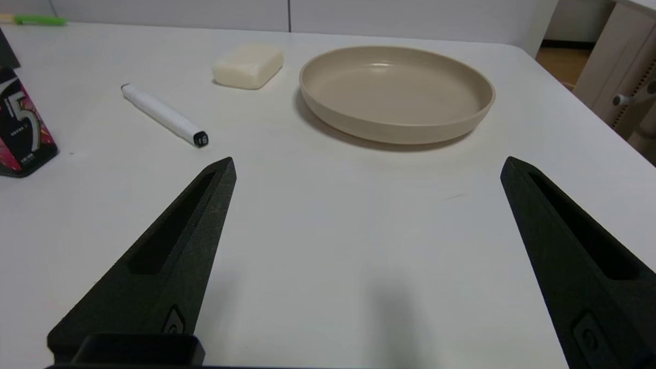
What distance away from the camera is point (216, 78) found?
1.438 feet

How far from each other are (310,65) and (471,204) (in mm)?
251

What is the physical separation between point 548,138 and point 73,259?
435 mm

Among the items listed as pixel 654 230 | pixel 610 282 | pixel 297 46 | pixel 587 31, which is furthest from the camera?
pixel 587 31

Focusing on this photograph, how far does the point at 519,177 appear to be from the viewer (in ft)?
0.366

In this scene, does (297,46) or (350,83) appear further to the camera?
(297,46)

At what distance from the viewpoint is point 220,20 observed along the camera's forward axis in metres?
0.617

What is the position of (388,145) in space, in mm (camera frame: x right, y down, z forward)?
(60, -38, 346)

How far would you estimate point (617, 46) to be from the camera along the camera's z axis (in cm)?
115.7

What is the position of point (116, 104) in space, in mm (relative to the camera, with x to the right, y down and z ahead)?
(-233, -88, 392)

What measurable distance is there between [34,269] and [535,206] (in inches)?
10.90

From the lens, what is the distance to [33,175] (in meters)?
0.293

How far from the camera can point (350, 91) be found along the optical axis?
429 mm

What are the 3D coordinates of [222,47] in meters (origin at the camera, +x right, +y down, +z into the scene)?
(-0.162, -0.210, 0.543)

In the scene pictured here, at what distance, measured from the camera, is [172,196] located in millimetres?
280

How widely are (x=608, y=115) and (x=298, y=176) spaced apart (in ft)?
4.376

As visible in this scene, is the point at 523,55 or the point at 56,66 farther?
the point at 523,55

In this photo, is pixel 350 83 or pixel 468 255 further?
pixel 350 83

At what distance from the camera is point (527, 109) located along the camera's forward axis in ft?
1.381

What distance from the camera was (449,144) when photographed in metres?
0.351

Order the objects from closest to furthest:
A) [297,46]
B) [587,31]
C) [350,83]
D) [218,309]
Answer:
[218,309], [350,83], [297,46], [587,31]

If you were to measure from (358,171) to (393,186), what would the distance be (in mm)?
35

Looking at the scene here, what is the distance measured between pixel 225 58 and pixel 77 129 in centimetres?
18.1
